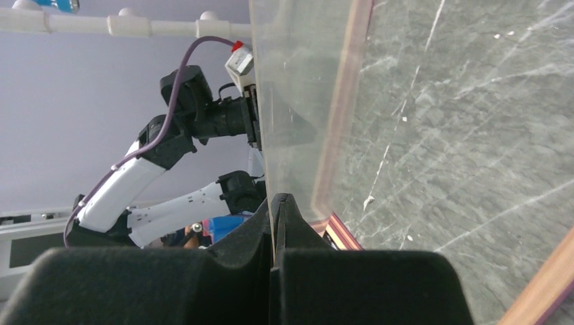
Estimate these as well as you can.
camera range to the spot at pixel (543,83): 21.8 cm.
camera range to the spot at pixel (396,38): 34.8 cm.
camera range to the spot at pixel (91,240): 51.7 cm.
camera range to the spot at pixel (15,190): 79.4 cm.
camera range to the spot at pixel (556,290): 20.9 cm.
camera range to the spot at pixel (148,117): 78.3 cm.
